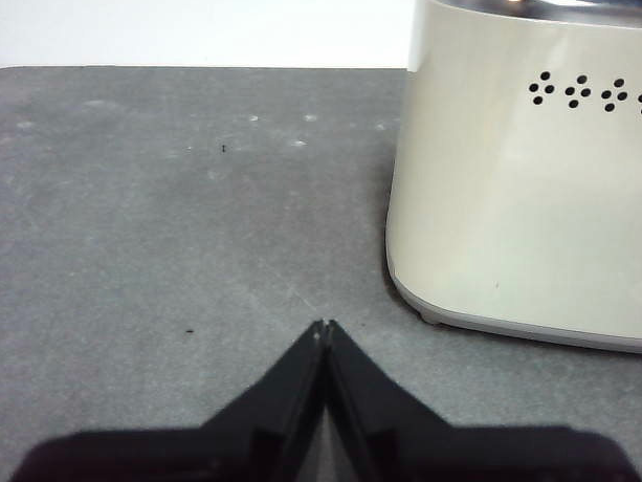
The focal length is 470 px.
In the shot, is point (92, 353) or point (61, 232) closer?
point (92, 353)

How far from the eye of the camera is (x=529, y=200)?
0.21 metres

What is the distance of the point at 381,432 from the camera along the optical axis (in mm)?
64

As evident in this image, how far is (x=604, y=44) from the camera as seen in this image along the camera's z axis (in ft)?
0.55

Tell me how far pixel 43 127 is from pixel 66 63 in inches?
9.39

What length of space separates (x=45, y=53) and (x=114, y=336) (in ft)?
1.93

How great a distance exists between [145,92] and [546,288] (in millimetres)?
539

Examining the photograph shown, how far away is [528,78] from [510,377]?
0.500ft

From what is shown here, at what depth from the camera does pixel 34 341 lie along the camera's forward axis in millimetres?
268

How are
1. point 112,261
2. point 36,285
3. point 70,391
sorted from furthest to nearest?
point 112,261 → point 36,285 → point 70,391

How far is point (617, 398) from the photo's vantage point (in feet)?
0.79

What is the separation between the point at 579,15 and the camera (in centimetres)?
16.5

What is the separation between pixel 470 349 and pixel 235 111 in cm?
40.2

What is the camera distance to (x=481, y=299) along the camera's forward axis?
0.816ft

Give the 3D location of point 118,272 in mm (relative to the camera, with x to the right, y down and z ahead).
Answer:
(-133, 21, 316)

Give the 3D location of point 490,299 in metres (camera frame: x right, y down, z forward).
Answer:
(0.088, 0.030, 0.247)

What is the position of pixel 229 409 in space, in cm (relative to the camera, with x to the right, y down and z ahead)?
(-1.6, 3.0, 8.5)

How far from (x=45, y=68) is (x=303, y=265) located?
57.5 cm

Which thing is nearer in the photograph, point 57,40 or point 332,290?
point 332,290

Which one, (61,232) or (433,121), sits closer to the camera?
(433,121)

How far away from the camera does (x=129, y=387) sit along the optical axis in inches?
9.62

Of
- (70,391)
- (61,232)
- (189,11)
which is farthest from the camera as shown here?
(189,11)

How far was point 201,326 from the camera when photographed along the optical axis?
279mm
